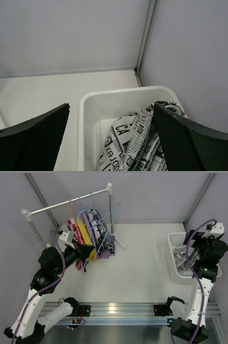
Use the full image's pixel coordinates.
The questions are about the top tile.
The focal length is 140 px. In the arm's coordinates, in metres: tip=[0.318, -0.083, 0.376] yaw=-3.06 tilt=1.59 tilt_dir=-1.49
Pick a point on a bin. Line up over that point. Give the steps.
Bin: pixel (85, 103)
Spot straight below the gripper: (109, 165)
Gap right in the picture ≈ -0.069 m
Gap up in the picture ≈ 0.141 m
Picture right, in the arm's axes = (cos(yaw), sin(yaw)) = (cos(-3.06), sin(-3.06)) = (-0.997, -0.082)
Picture up, in the arm's axes = (-sin(yaw), cos(yaw)) = (0.082, -0.997)
Move = gap right × picture right + gap up × picture up = -0.069 × (-0.997, -0.082) + 0.141 × (0.082, -0.997) = (0.080, -0.135) m
Goal = tip + move = (0.318, -0.083) + (0.080, -0.135) = (0.398, -0.218) m
Distance to move = √(0.080² + (-0.135)²) = 0.157 m
Lined up before the move (within 0.02 m)? 0.157 ≥ 0.02, so no
